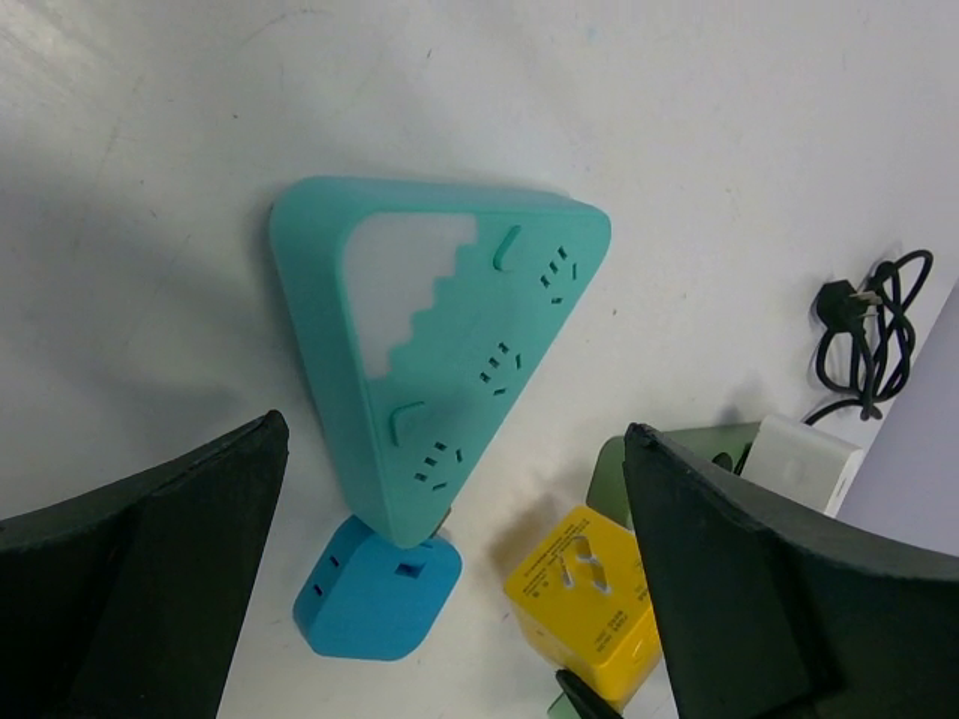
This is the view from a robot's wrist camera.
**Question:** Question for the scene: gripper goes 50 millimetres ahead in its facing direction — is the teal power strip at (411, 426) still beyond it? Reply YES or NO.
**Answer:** NO

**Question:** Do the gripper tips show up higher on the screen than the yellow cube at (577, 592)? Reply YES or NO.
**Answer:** YES

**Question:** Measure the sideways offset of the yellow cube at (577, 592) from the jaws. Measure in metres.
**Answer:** 0.051 metres right

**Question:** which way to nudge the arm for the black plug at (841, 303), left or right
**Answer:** Right

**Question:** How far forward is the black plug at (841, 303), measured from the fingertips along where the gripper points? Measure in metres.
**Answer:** Approx. 0.250 metres

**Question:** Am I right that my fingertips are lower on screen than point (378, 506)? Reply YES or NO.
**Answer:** NO

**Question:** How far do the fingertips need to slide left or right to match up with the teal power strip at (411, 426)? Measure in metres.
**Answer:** 0.016 metres left

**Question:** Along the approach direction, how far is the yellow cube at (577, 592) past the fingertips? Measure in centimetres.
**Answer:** Approx. 0.8 centimetres

